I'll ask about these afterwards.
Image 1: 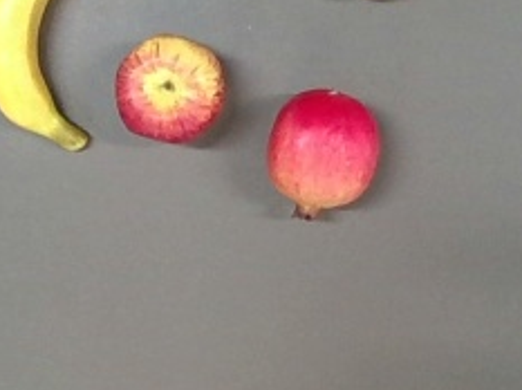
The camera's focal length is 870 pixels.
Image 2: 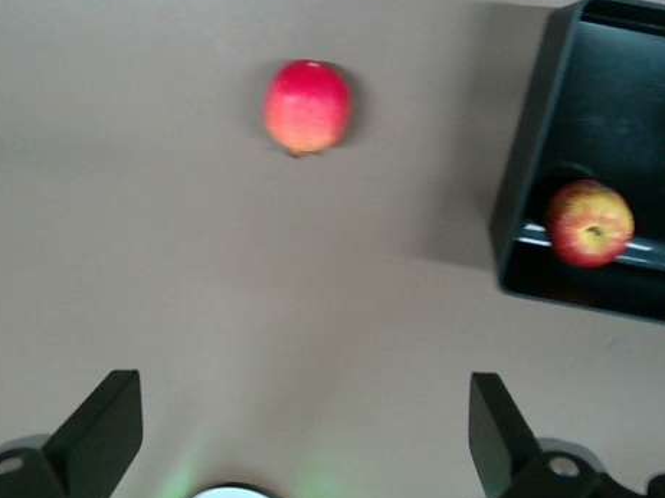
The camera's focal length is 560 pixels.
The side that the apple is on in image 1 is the left.
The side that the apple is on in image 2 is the right.
